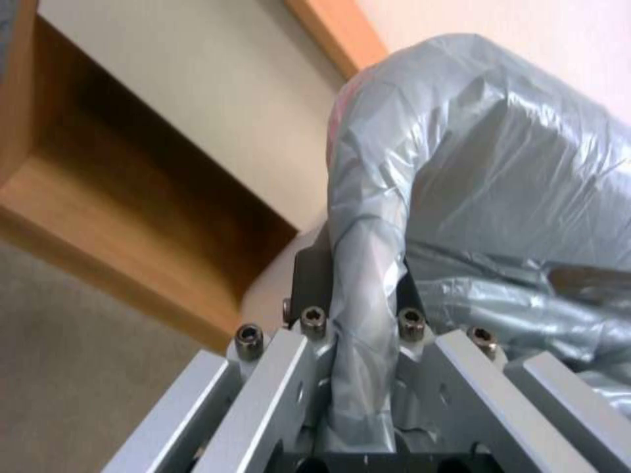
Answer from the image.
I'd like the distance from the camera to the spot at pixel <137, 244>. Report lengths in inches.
18.8 in.
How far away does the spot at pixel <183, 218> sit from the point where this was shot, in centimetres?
56.2 cm.
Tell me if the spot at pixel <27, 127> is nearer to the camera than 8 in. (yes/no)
No.
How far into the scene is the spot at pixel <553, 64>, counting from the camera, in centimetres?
67.9 cm.
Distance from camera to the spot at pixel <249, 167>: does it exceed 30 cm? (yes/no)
Yes.
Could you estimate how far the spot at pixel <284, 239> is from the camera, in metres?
0.584 m.
